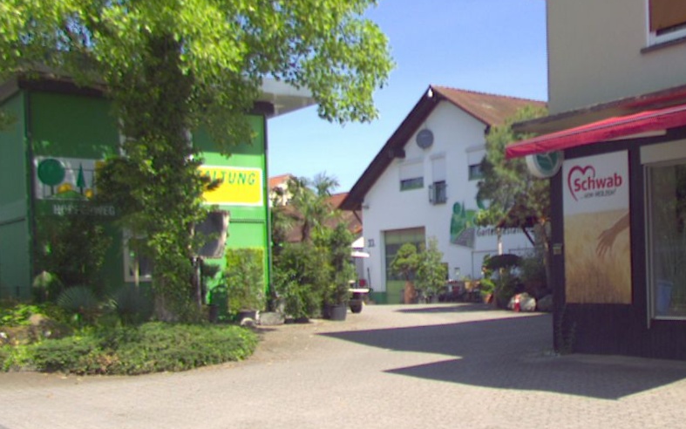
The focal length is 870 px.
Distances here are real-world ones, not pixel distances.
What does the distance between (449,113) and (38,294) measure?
27453mm

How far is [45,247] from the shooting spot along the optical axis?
64.0 feet

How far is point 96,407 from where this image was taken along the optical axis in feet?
31.3

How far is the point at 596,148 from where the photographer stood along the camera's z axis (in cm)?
1330

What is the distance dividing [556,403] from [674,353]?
4.26 metres

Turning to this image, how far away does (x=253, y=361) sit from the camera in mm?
13676

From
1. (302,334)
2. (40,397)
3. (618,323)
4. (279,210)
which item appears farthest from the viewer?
(279,210)

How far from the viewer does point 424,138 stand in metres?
42.2

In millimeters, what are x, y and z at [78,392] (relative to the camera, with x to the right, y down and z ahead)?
(-3257, 2168, 11099)

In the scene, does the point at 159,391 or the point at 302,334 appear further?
the point at 302,334

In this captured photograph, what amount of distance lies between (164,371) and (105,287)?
776 centimetres

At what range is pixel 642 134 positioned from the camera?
12557 mm

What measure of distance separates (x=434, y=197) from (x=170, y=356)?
28841mm

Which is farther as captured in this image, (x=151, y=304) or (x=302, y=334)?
(x=302, y=334)

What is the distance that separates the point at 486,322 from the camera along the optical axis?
790 inches

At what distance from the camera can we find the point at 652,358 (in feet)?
36.6

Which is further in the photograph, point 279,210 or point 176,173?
point 279,210

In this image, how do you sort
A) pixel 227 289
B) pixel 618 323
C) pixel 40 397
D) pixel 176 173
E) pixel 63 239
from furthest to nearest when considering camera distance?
1. pixel 227 289
2. pixel 63 239
3. pixel 176 173
4. pixel 618 323
5. pixel 40 397

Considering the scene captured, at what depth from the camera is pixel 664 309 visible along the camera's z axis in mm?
12156

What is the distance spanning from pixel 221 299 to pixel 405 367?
37.1ft

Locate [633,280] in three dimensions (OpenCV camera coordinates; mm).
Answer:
(4355, 945, 12607)

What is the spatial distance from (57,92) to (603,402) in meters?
16.2

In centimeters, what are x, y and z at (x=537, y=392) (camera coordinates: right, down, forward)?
(207, 184, 898)
